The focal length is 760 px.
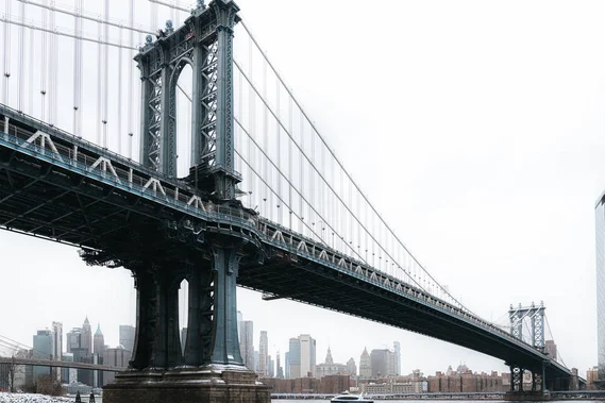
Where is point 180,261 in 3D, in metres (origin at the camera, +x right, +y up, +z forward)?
(-8.44, -4.11, 52.61)

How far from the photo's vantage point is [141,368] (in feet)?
179

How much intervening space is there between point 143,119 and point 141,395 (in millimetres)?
21181

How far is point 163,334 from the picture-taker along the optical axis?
5360cm

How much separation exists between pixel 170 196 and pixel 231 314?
853cm

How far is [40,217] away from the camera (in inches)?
1903

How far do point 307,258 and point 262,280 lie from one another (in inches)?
317

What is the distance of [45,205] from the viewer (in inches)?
1784

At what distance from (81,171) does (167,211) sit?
777 cm

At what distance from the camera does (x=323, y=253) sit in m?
66.9

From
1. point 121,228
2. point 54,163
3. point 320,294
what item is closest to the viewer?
point 54,163

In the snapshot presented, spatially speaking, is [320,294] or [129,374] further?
[320,294]

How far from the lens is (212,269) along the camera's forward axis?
49474 millimetres

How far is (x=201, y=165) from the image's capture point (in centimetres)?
5250

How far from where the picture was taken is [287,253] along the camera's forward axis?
59959 mm

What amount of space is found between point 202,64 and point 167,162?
7761 millimetres

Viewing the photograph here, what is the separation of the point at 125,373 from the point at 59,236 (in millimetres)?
10984

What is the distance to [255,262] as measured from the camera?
5475 cm

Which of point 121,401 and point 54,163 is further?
point 121,401

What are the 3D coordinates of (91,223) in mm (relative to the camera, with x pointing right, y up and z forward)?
(-13436, -1426, 48698)

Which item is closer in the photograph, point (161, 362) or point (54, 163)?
point (54, 163)

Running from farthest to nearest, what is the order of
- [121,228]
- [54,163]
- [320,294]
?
[320,294] > [121,228] > [54,163]

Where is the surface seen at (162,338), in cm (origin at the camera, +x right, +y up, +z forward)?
(-984, -961, 5344)
